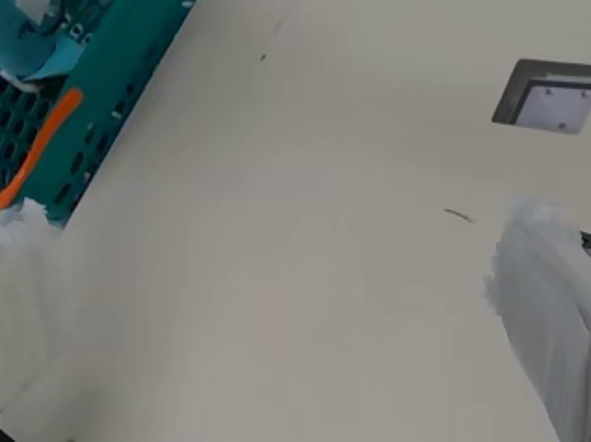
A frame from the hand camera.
[request] Give the range difference of the spot at pixel (188, 253) relative to the spot at pixel (413, 192).
(1) 0.042m
(2) 0.061m
(3) 0.090m
[reply] 3
[request] What's the distance from my viewpoint to the spot at pixel (171, 117)?
(1) 1.026m
(2) 0.672m
[reply] 2
[request] depth from camera for the spot at pixel (190, 266)
(1) 0.119m
(2) 0.054m
(3) 0.575m
(4) 0.261m
[reply] 3
